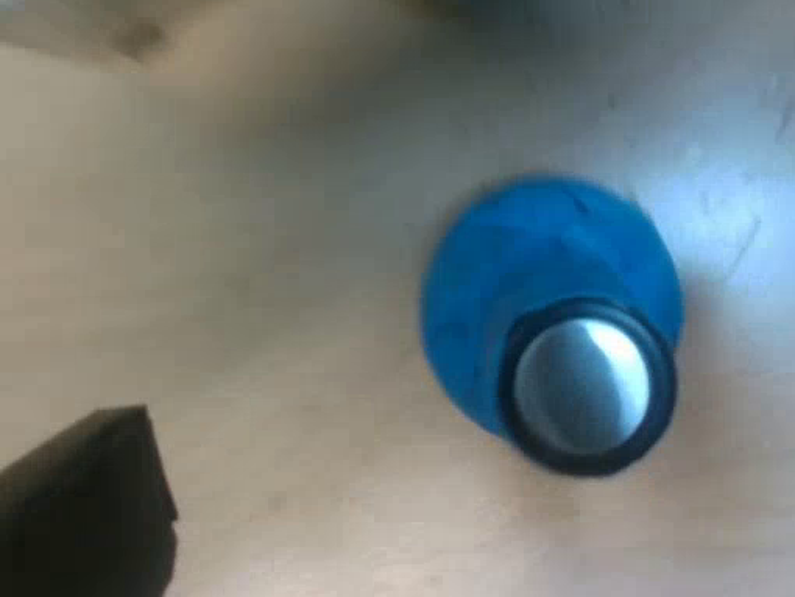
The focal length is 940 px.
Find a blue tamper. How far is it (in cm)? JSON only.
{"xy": [552, 300], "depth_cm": 12.1}
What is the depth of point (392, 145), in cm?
18.1
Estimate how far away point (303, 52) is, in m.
0.178
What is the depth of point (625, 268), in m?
0.162
